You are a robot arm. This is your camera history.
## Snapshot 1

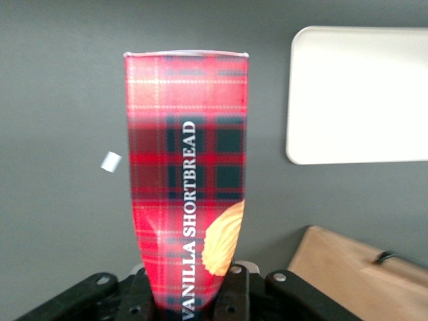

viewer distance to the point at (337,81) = 51.8cm
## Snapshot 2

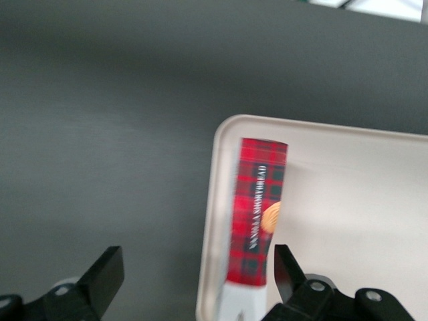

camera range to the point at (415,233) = 31.5cm
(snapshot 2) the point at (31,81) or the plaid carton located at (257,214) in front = the plaid carton located at (257,214)
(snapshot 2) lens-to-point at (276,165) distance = 20.8cm
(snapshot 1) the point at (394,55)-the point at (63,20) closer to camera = the point at (63,20)
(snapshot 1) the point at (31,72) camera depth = 45.3cm
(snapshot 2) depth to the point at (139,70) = 31.4cm
